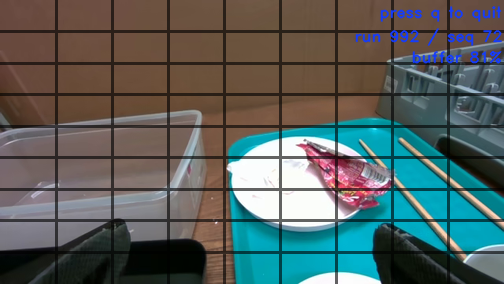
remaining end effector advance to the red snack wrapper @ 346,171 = 203 mm
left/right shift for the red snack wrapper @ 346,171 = right: 118 mm
